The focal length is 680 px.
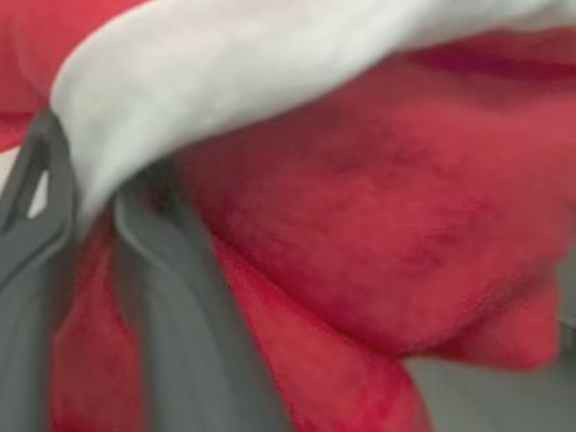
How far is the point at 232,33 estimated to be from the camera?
8.0 centimetres

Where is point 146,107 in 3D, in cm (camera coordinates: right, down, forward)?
(-1.6, -1.3, 7.8)

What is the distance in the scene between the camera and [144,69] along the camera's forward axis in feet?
0.257

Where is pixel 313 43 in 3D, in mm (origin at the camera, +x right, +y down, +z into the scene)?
(3, -21, 83)

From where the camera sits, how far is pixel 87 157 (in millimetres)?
81

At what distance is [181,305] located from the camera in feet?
0.223

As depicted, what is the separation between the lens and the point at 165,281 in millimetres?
70

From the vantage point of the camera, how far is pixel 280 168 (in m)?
0.093

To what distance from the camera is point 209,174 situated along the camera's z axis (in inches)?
3.66

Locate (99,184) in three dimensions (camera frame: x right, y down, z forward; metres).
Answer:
(-0.023, -0.003, 0.081)

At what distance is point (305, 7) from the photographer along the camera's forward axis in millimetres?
83

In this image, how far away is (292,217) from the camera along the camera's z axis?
0.094 metres
